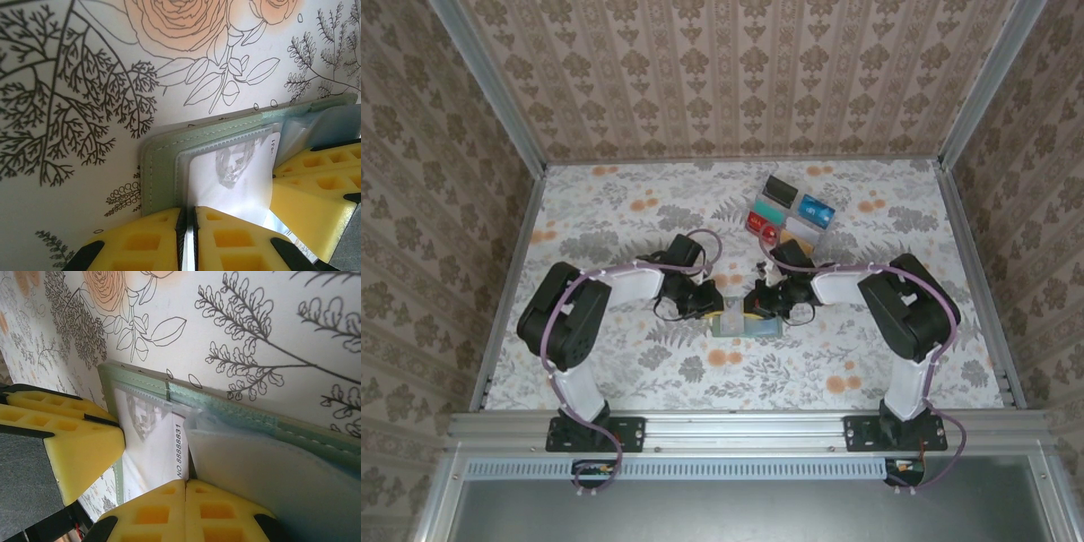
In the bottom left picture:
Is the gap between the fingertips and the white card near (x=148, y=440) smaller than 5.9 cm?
Yes.
